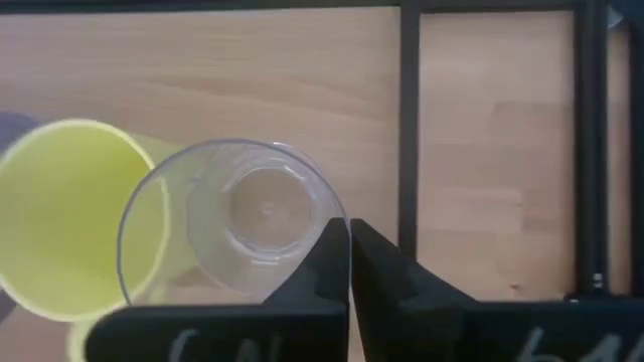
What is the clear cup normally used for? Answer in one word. Drinking
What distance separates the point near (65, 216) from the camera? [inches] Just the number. 6.8
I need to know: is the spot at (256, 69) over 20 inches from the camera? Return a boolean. false
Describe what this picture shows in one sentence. A clear cup is seen from above at the dark gripper, with a yellow-green cup to its left and a pale wooden surface with black bars behind.
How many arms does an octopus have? An octopus has eight arms.
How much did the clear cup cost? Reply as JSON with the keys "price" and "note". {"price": null, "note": "The photo does not show what the cup cost, so I can't tell."}
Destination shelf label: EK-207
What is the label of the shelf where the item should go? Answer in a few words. Shelf EK-207
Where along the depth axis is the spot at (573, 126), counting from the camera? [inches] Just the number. 13.5
